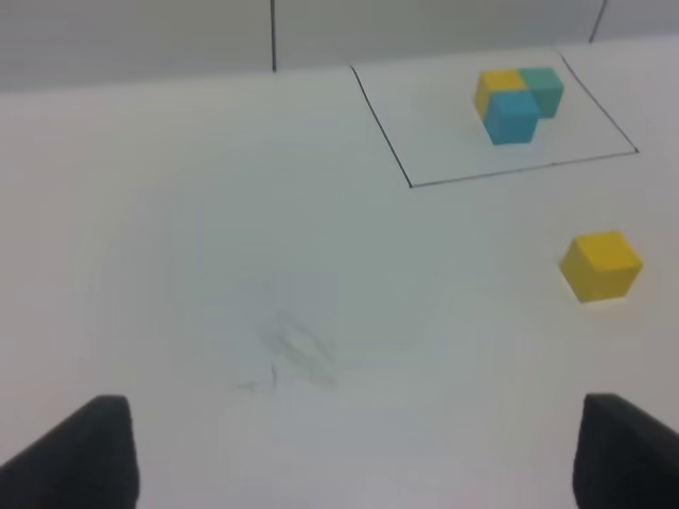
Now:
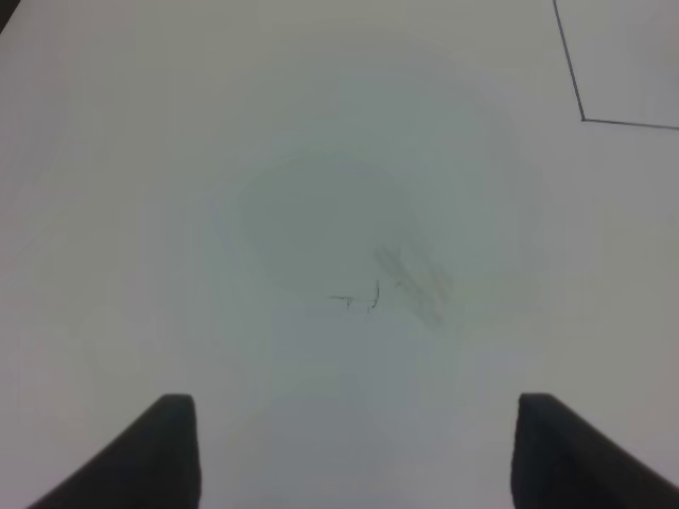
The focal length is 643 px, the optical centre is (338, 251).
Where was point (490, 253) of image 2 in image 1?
[361, 314]
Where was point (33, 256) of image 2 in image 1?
out of view
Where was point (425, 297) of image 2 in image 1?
[316, 365]
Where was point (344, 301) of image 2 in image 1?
[247, 388]
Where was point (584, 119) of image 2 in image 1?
[411, 186]
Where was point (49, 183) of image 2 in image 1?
out of view
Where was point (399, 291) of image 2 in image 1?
[293, 366]
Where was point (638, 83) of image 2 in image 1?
[446, 146]
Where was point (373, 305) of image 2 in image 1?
[274, 385]
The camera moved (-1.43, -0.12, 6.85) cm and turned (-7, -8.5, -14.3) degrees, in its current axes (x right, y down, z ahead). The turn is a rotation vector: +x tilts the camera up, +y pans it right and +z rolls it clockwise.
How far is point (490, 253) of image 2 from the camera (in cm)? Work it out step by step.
Same point in image 1: (361, 314)
Lens distortion: small
With the camera's turn undone = (361, 314) rotated by (7, 8.5, 14.3) degrees = (450, 252)
Disparity in x = 450 - 490 = -40 px
Pixels from centre = 450 - 338 = 112 px
Depth = (focal length * move right - pixels from centre * move ahead) / disparity = (643 * (-1.43) - 112 * 6.85) / (-40) = (-919.49 - 767.2) / (-40) = -1686.69 / (-40) = 42.2 cm
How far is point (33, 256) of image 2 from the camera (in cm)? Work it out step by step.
Same point in image 1: out of view, so can't triangulate
Depth by eye: about 40.1 cm
